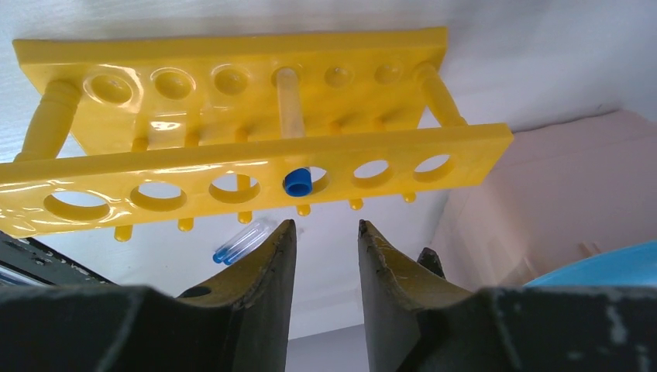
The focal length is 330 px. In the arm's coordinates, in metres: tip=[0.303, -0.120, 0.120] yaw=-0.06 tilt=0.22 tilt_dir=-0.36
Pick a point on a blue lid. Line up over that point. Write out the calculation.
Blue lid: pixel (297, 184)
Spot straight below the gripper: (316, 186)
Offset right in the image ~ -0.008 m
Offset up in the image ~ 0.004 m
Image right, in the arm's axes = (cos(yaw), sin(yaw)) = (cos(-0.06), sin(-0.06)) = (0.998, -0.060)
Image up, in the arm's axes = (-sin(yaw), cos(yaw)) = (0.060, 0.998)
Move = offset right * image right + offset up * image up = -0.008 * (0.998, -0.060) + 0.004 * (0.060, 0.998) = (-0.008, 0.004) m
New position = tip + move = (0.303, -0.120) + (-0.008, 0.004) = (0.295, -0.116) m
Distance to move = sqrt((-0.008)**2 + 0.004**2) = 0.009 m
Lined up already (within 0.02 m)? 0.009 < 0.02, so yes
